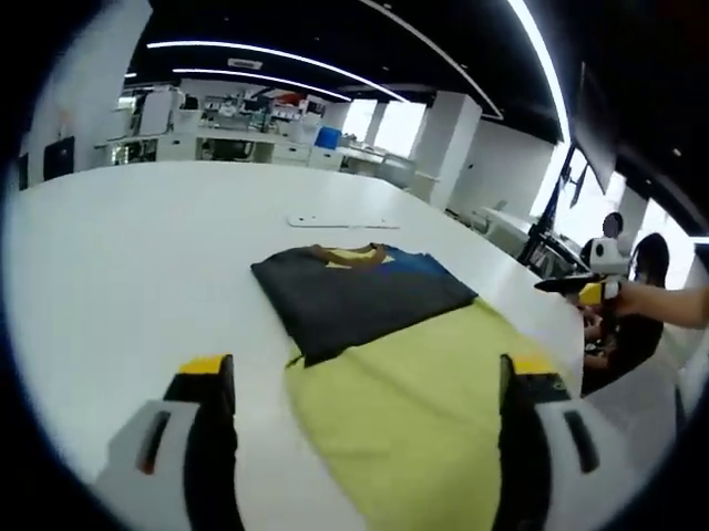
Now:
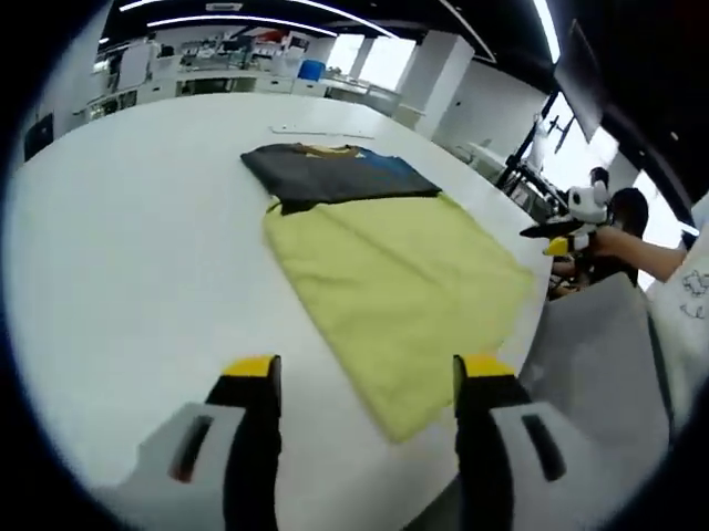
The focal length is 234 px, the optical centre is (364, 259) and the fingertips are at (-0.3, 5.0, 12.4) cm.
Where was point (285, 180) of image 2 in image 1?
[305, 316]
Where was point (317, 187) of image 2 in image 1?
[343, 323]
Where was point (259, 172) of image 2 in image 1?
[274, 296]
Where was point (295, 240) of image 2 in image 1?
[322, 407]
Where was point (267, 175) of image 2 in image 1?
[284, 305]
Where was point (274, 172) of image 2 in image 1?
[292, 300]
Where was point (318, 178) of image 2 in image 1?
[343, 307]
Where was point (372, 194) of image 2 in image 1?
[405, 321]
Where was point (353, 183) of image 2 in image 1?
[383, 307]
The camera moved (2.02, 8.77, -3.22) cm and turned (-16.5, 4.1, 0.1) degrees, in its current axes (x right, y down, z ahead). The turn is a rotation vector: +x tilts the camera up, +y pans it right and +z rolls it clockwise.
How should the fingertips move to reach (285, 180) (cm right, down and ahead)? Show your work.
In image 1: (305, 316)
Lens distortion: too large to triangulate
Depth ≈ 26.4 cm
Right of the camera ≈ -9.8 cm
Down from the camera ≈ -9.7 cm
From the fingertips = (right, down, depth) − fingertips = (-9.8, -9.7, 26.4) − (-0.3, 5.0, 12.4) = (-9.5, -14.7, 14.0) cm
Between the fingers? no
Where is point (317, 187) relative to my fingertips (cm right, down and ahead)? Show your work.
In image 1: (343, 323)
Lens distortion: too large to triangulate
Depth ≈ 28.7 cm
Right of the camera ≈ -6.1 cm
Down from the camera ≈ -9.3 cm
From the fingertips = (right, down, depth) − fingertips = (-6.1, -9.3, 28.7) − (-0.3, 5.0, 12.4) = (-5.8, -14.3, 16.3) cm
Between the fingers? no
